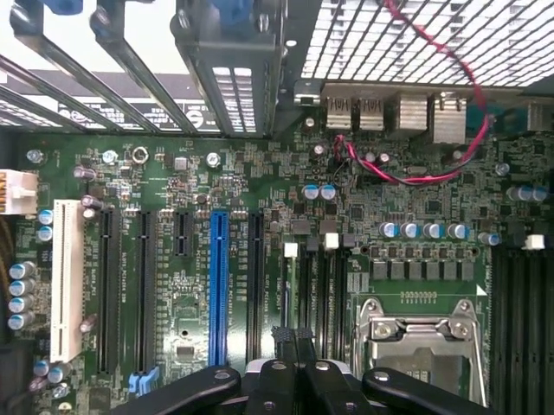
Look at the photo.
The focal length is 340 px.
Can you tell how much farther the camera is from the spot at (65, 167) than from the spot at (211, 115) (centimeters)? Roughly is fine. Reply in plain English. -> Depth difference is 4 centimeters.
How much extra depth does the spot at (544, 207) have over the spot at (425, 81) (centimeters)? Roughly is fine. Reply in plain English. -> Depth difference is 4 centimeters.
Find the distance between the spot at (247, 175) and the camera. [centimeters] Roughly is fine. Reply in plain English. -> 20 centimeters from the camera.
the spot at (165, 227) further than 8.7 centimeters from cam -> yes
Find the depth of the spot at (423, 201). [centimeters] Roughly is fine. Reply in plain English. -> I'd estimate 20 centimeters.
